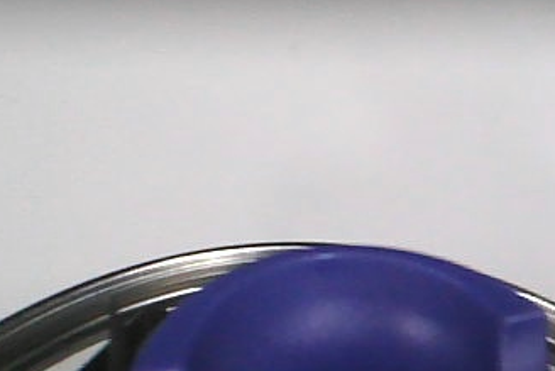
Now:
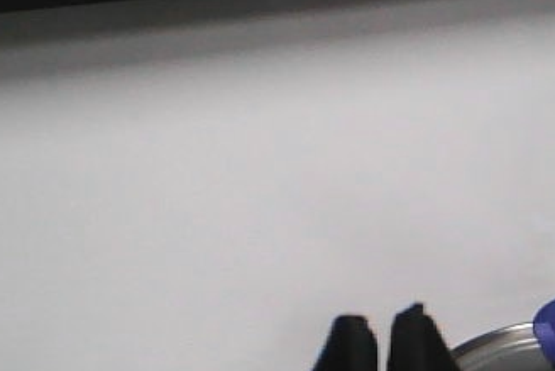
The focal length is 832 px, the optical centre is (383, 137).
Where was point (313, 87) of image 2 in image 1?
[520, 43]
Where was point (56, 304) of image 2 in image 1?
[171, 246]
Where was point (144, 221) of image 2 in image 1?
[285, 171]
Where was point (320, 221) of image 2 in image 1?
[489, 201]
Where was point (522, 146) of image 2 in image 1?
out of view
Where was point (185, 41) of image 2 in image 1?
out of view
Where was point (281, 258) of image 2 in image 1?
[434, 236]
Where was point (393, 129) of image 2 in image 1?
out of view
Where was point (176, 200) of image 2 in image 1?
[326, 153]
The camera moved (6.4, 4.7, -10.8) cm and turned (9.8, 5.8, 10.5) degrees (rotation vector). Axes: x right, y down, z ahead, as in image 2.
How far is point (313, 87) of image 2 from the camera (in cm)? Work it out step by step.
In image 1: (520, 43)
Lens distortion: small
With the camera's turn undone = (520, 43) rotated by (-9.8, -5.8, -10.5) degrees = (428, 170)
Shift in x = 428 - 313 = 115 px
Pixels from centre = 428 - 383 = 45 px
Depth = (focal length × move right - pixels from centre × move ahead) / shift = (832 × 6.4 - 45 × (-10.8)) / 115 = (5324.8 - (-486)) / 115 = 5810.8 / 115 = 50.5 cm
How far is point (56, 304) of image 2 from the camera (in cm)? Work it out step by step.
In image 1: (171, 246)
Lens distortion: small
With the camera's turn undone = (171, 246) rotated by (-9.8, -5.8, -10.5) degrees = (107, 449)
Shift in y = 449 - 304 = 145 px
Pixels from centre = 449 - 137 = 312 px
Depth = (focal length × move down - pixels from centre × move ahead) / shift = (832 × 4.7 - 312 × (-10.8)) / 145 = (3910.4 - (-3369.6)) / 145 = 7280 / 145 = 50.2 cm
